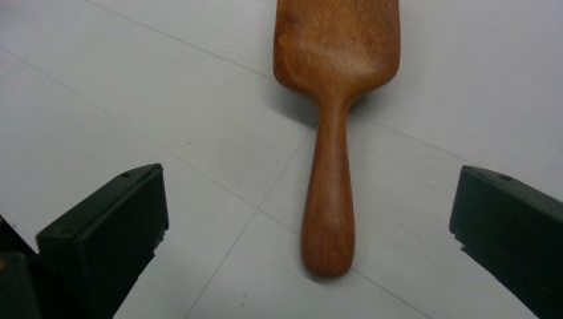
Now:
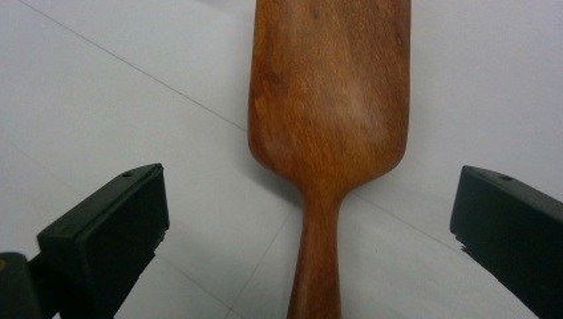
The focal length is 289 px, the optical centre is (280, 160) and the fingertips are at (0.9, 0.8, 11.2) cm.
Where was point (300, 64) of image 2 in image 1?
[313, 7]
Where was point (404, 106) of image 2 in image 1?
[395, 32]
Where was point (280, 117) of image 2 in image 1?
[298, 45]
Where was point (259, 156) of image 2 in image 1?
[282, 77]
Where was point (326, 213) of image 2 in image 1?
[336, 113]
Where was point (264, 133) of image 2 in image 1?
[286, 59]
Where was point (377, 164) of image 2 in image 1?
[376, 72]
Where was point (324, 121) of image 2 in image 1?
[332, 43]
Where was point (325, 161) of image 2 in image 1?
[334, 71]
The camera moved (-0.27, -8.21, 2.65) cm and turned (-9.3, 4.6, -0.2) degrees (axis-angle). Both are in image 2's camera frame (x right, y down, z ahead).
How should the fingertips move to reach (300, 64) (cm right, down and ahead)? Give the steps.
Match in image 1: (313, 7)
Lens distortion: small
With the camera's turn undone = (313, 7) rotated by (9.3, -4.6, 0.2) degrees = (293, -58)
Parallax in y = -58 - 64 = -122 px
Pixels from centre = -58 - 160 = -218 px
Depth = (focal length × move down - pixels from centre × move ahead) / parallax = (289 × (-8.21) - (-218) × 2.65) / (-122) = (-2372.69 - (-577.7)) / (-122) = -1794.99 / (-122) = 14.7 cm
Right of the camera = (x - centre x) × depth / focal length = (300 - 280) × 14.7 / 289 = 1.0 cm
Down from the camera = (y - centre y) × depth / focal length = (64 - 160) × 14.7 / 289 = -4.9 cm
Offset = (right, down, depth) - fingertips = (1.0, -4.9, 14.7) - (0.9, 0.8, 11.2) = (0.1, -5.7, 3.5) cm
Is that point where the fingertips would close? no
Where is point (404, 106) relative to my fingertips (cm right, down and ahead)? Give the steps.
Match in image 1: (395, 32)
Lens distortion: small
With the camera's turn undone = (395, 32) rotated by (9.3, -4.6, 0.2) degrees = (378, -24)
Parallax in y = -24 - 106 = -130 px
Pixels from centre = -24 - 160 = -184 px
Depth = (focal length × move down - pixels from centre × move ahead) / parallax = (289 × (-8.21) - (-184) × 2.65) / (-130) = (-2372.69 - (-487.6)) / (-130) = -1885.09 / (-130) = 14.5 cm
Right of the camera = (x - centre x) × depth / focal length = (404 - 280) × 14.5 / 289 = 6.2 cm
Down from the camera = (y - centre y) × depth / focal length = (106 - 160) × 14.5 / 289 = -2.7 cm
Offset = (right, down, depth) - fingertips = (6.2, -2.7, 14.5) - (0.9, 0.8, 11.2) = (5.3, -3.5, 3.3) cm
Is that point where the fingertips would close? no
